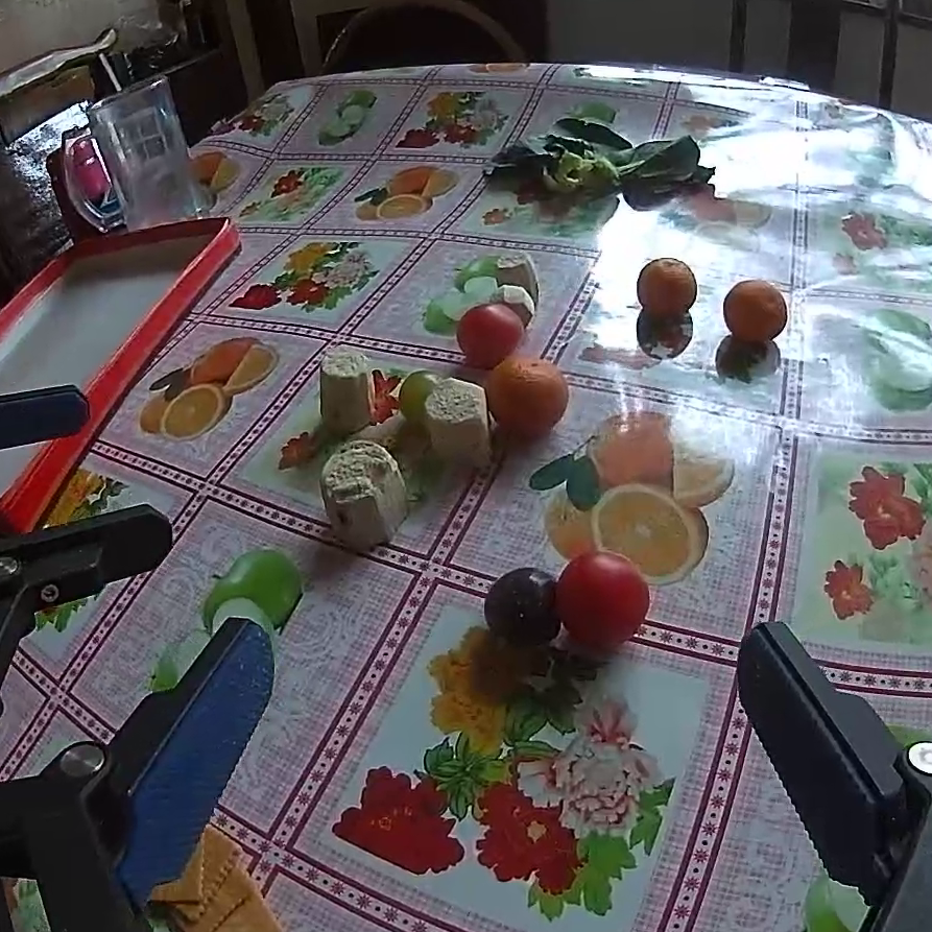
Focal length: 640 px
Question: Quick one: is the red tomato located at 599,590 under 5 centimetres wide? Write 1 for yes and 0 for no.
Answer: 1

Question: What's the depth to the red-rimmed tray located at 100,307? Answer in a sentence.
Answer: Measured from the camera, the red-rimmed tray located at 100,307 is 43.7 centimetres away.

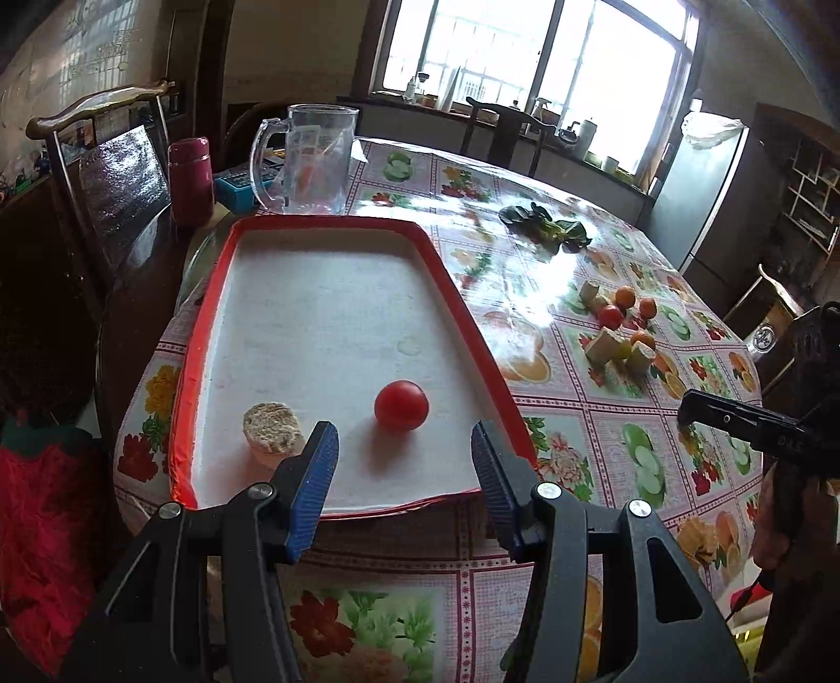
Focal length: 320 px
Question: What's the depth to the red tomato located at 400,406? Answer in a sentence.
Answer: Measured from the camera, the red tomato located at 400,406 is 18.8 centimetres away.

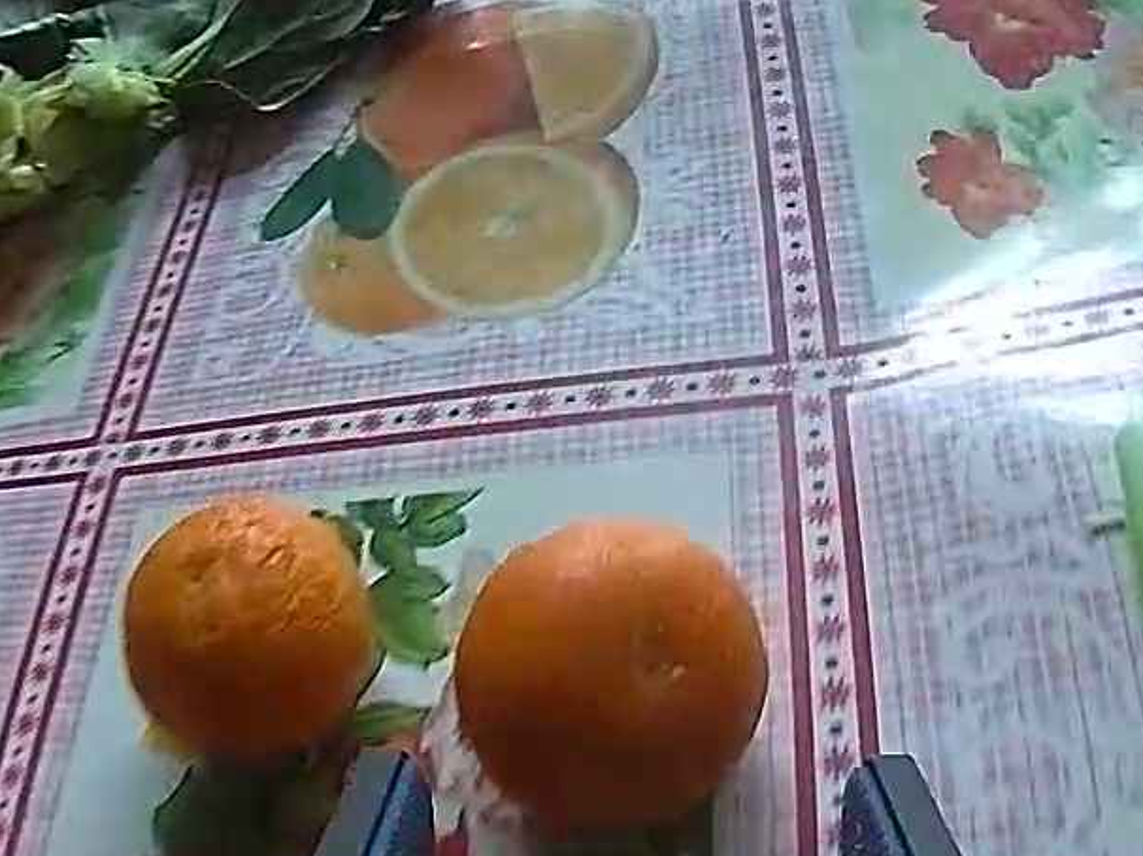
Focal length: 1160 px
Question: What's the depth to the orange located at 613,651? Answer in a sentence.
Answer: Measured from the camera, the orange located at 613,651 is 12.2 centimetres away.

